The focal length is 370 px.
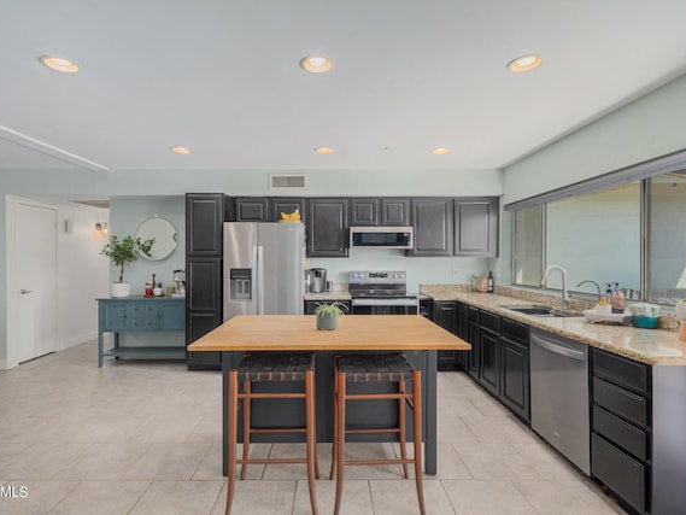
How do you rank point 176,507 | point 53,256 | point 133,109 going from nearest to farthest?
point 176,507 < point 133,109 < point 53,256

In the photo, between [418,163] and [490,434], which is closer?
[490,434]

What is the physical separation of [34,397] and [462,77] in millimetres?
4690

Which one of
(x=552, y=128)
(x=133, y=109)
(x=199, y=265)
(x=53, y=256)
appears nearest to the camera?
(x=133, y=109)

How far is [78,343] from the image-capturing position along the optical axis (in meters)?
5.75

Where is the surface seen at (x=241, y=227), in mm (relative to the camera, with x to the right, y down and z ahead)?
(-1201, -357, 4344)

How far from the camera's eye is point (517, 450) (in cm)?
267

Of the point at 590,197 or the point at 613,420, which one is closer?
the point at 613,420

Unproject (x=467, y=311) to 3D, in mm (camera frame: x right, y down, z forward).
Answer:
(1380, 605, 4201)

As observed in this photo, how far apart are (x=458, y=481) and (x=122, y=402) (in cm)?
304

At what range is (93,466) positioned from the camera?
2.37 meters

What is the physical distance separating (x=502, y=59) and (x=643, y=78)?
1.00 metres

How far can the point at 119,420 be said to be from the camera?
3059 mm

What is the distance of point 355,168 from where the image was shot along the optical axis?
469 cm

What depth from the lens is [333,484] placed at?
87.3 inches

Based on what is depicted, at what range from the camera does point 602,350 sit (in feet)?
7.07

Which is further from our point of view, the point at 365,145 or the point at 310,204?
the point at 310,204

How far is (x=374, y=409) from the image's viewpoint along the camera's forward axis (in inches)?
96.9

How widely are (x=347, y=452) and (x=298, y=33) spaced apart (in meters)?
2.59

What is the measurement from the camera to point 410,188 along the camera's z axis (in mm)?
4782

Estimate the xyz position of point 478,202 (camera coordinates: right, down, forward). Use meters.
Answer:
(1.73, -0.71, 4.84)

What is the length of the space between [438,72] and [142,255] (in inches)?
175

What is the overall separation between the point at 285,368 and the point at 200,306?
2711 mm
